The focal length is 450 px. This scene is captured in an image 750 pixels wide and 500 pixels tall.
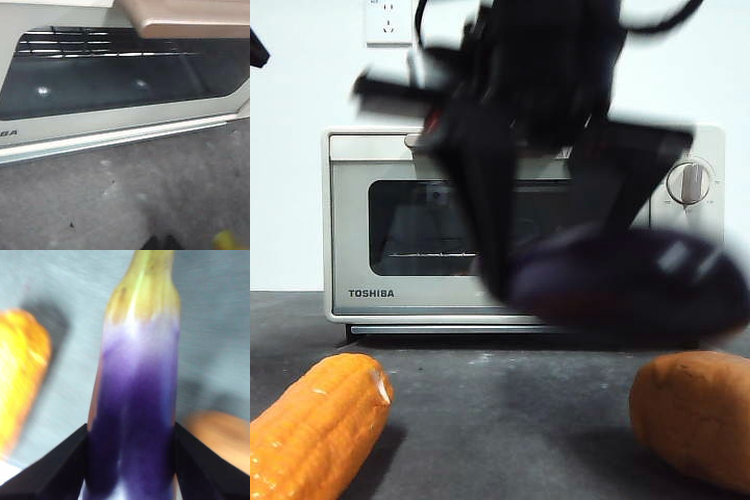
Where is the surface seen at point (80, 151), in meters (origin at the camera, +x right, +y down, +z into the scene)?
(-0.039, 0.024, 0.403)

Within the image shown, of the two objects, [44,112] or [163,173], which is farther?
[163,173]

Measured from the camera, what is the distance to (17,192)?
14.05 inches

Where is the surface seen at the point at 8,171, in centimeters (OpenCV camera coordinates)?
(-9.1, 3.7, 36.5)

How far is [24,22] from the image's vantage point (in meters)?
0.233

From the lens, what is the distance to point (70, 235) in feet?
1.160

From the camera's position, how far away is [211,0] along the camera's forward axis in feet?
0.844

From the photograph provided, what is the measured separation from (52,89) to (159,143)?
0.384 feet

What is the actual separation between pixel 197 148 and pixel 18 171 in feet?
0.618

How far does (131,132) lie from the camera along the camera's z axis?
0.399 m

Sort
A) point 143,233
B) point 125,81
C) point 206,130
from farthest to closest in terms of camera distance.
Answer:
point 206,130 > point 125,81 > point 143,233

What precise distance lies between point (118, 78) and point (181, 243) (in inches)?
6.67

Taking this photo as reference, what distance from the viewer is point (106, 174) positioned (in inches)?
15.78

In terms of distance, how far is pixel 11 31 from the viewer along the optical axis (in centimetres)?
23.5

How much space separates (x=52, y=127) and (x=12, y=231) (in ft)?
0.269

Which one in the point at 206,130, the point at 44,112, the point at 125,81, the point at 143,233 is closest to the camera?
the point at 44,112

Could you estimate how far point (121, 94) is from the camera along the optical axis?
0.438m

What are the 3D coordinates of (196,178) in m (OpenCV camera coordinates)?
(0.071, 0.053, 0.441)

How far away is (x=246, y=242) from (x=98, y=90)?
0.202 meters

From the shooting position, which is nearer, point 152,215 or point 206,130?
point 152,215

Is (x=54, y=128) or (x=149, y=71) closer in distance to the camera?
(x=54, y=128)

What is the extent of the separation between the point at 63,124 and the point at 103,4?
0.126m

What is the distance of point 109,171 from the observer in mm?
403
